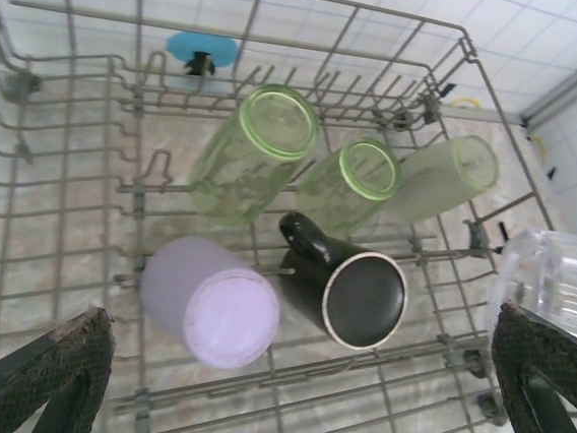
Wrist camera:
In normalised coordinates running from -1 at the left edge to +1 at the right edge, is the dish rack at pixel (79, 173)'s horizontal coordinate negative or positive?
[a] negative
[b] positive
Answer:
a
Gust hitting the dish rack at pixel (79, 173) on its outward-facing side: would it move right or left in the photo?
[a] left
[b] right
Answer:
b
